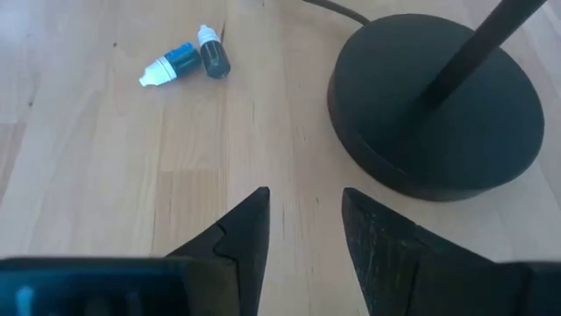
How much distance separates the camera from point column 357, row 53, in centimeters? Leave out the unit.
21.2
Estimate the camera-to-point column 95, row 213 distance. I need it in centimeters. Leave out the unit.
17.9
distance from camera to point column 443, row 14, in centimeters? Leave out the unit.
27.5
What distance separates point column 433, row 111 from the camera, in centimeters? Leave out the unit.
19.6
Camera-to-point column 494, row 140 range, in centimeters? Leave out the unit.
19.0
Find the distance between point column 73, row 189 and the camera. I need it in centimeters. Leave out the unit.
18.4
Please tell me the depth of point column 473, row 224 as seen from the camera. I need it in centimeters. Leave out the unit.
19.4
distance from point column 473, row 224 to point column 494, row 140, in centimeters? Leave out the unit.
5.8
